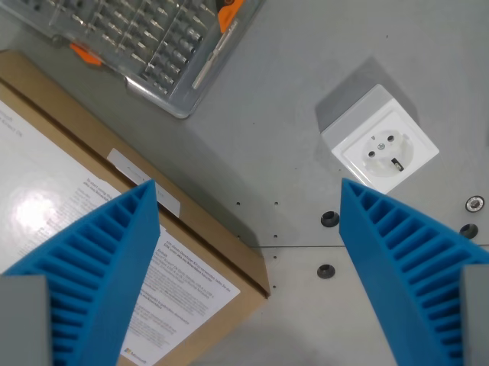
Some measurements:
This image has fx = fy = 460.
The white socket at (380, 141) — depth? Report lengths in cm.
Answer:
Roughly 37.1 cm from the viewpoint.
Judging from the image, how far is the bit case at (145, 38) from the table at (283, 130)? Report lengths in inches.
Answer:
My estimate is 5.4 in.
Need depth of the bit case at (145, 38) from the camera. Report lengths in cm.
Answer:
Its depth is about 35.6 cm.
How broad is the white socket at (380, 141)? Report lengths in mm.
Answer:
Probably around 61 mm.
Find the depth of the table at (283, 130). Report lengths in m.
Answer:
0.406 m from the camera.
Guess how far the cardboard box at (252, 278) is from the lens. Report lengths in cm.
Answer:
It's roughly 40.7 cm from the lens.
